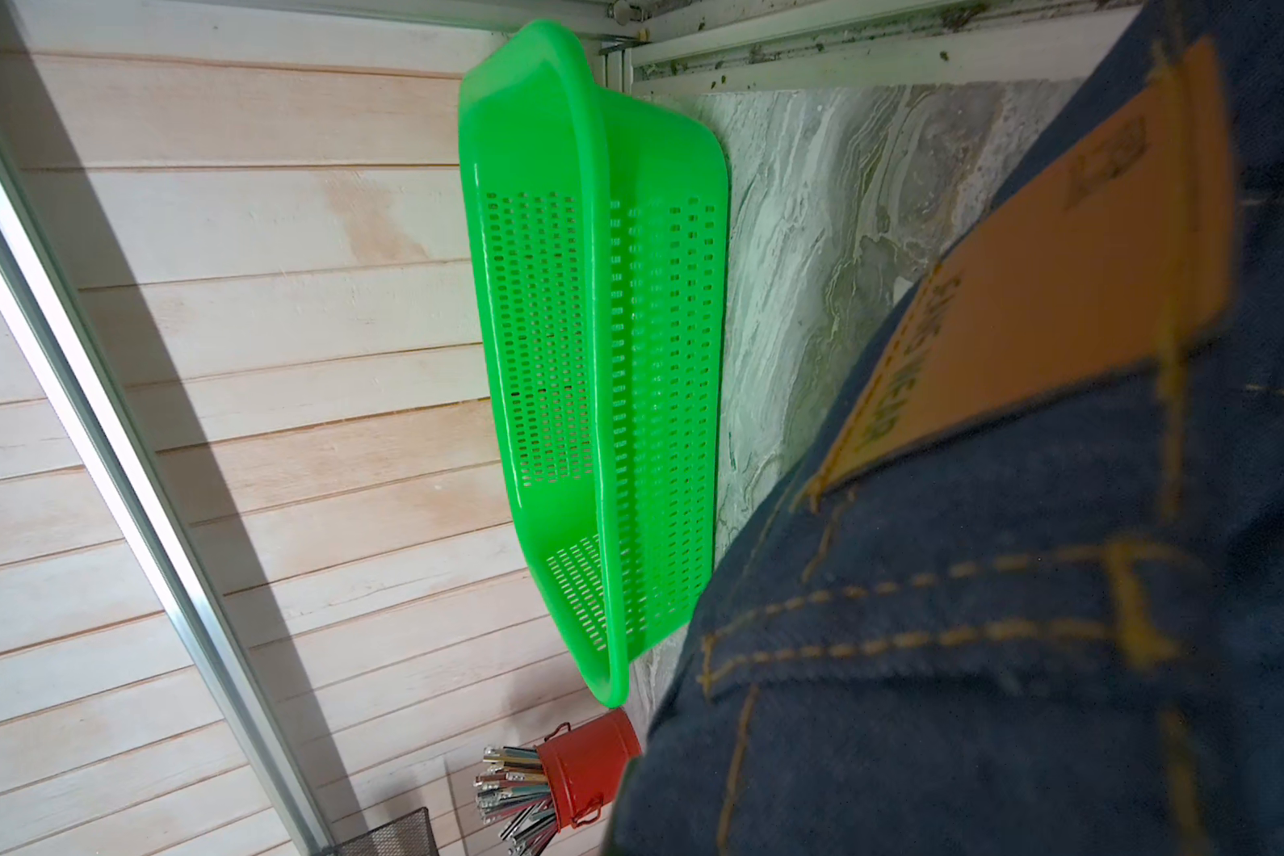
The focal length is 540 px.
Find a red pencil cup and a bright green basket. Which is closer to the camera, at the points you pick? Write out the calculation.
Red pencil cup: at (585, 755), depth: about 64.3 cm
Bright green basket: at (596, 179), depth: about 21.8 cm
Compare the depths: 21.8 < 64.3
Closer: bright green basket
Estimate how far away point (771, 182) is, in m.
0.262
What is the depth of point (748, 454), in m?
0.329
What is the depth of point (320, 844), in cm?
62.0
